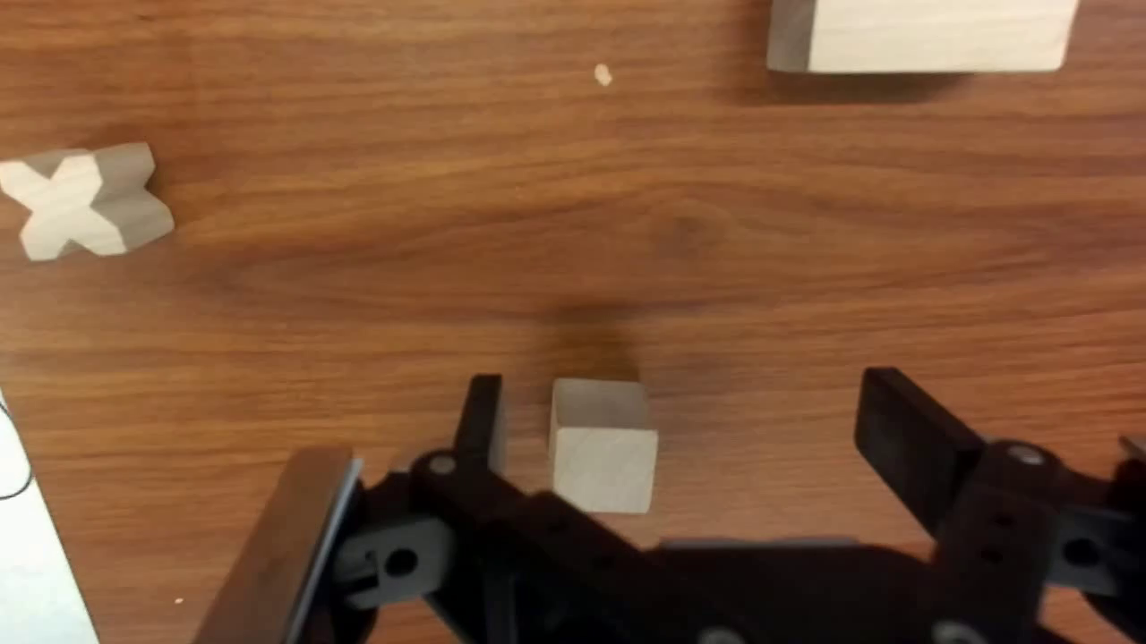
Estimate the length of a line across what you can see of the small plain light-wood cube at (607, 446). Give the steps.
Physical span: about 3.0 cm
Edge pixels: (549, 443), (657, 449)
Apparent span = sqrt((657 - 549)^2 + (449 - 443)^2) = 108 px
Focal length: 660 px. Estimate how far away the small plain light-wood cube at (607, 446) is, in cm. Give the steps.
Distance = focal length * physical span / apparent span = 660 * 3.0 / 108 = 18.3 cm
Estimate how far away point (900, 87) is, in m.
0.18
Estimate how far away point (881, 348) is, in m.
0.21
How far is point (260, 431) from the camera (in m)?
0.21
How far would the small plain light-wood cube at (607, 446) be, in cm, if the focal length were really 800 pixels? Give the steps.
Distance = focal length * physical span / apparent span = 800 * 3.0 / 108 = 22.2 cm
